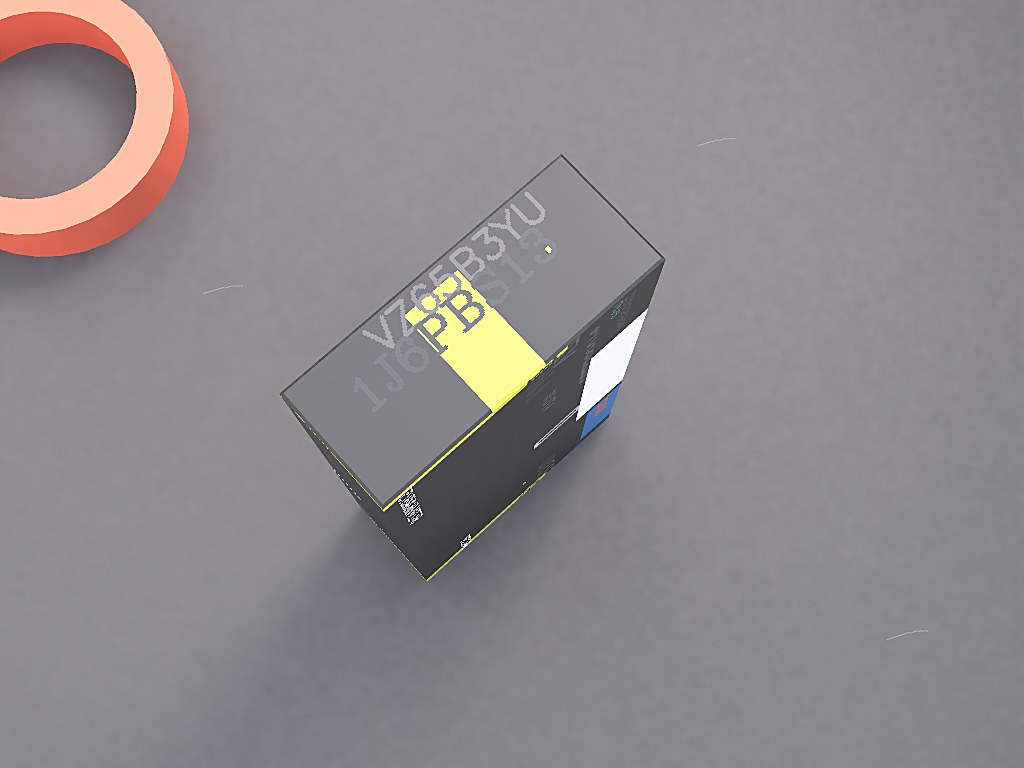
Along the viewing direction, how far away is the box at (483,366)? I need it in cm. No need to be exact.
30 centimeters
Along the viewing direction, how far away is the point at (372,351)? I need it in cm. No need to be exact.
30 centimeters
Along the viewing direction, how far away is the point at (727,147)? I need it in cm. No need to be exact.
51 centimeters
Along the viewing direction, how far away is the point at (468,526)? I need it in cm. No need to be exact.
43 centimeters
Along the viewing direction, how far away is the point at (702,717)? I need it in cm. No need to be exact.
45 centimeters
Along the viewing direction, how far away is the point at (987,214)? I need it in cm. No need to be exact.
50 centimeters
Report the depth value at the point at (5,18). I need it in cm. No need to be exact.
49 centimeters
